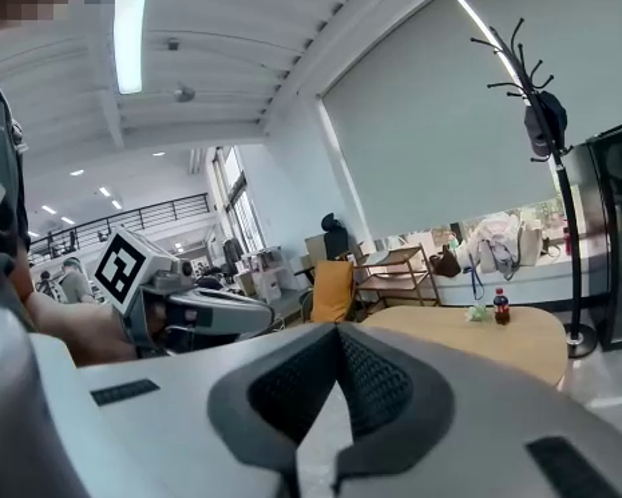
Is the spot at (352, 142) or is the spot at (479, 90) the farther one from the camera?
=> The spot at (352, 142)
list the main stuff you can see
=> gripper jaws, black and white marker, table, bottle, orange chair, shelf, coat rack, cap, bags, railing, ceiling lights
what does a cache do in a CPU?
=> It keeps recently used data and instructions close to the cores so they don't have to wait on slower main memory.
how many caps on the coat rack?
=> There's one dark cap hanging on it.
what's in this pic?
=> A tilted wide-angle view past a gripper's dark jaws into a bright, high-ceilinged workspace with a wooden table, an orange chair, a shelf and a coat rack.
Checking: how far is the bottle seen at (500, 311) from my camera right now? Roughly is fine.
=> 0.6 m
